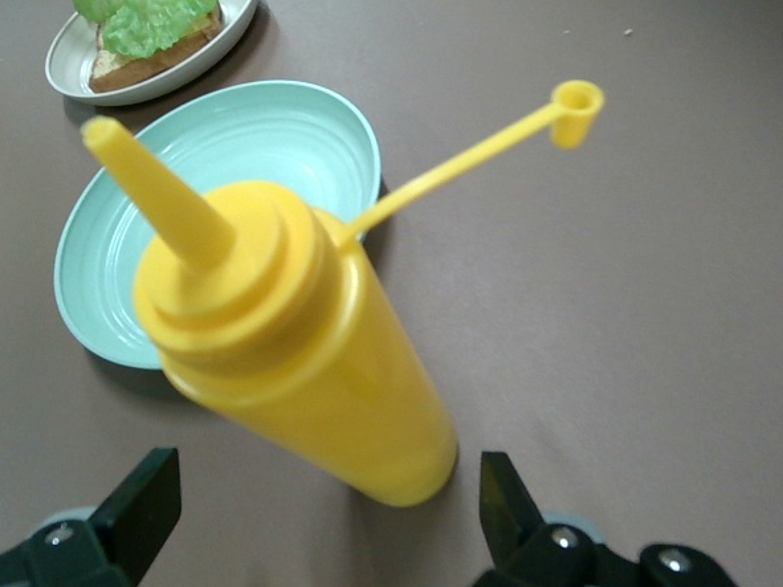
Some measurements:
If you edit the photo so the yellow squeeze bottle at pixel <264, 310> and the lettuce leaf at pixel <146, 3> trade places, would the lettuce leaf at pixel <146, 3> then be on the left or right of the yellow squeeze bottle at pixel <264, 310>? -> right
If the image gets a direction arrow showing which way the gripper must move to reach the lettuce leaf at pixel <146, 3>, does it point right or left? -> left
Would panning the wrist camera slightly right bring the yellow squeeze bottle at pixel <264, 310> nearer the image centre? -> no
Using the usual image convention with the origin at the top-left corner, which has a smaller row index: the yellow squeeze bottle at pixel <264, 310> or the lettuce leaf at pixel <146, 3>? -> the lettuce leaf
